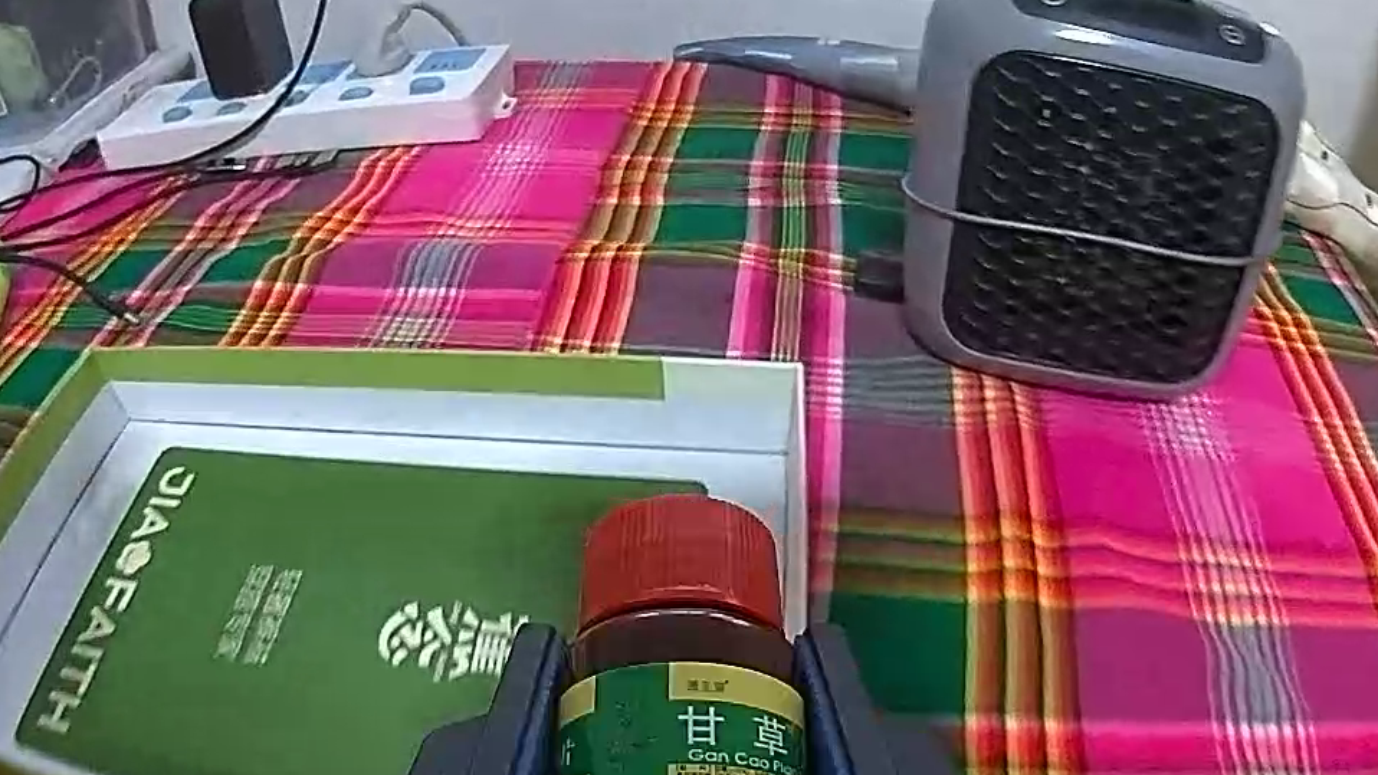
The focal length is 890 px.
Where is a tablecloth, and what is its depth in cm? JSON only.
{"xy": [1178, 558], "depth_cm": 22.4}
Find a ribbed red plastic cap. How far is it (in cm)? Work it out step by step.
Position in the image: (679, 558)
Opposite edges: (583, 569), (775, 559)
Apparent size = sqrt((775 - 583)^2 + (569 - 559)^2) = 192 px
Physical size: about 2.6 cm
Distance = focal length * physical size / apparent size = 890 * 2.6 / 192 = 12.1 cm
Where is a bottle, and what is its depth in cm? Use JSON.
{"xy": [683, 759], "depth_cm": 9.2}
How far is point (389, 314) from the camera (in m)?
0.319
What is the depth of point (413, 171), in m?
0.399
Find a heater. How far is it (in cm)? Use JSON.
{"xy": [1101, 199], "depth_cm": 22.1}
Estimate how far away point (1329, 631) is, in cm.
20.1
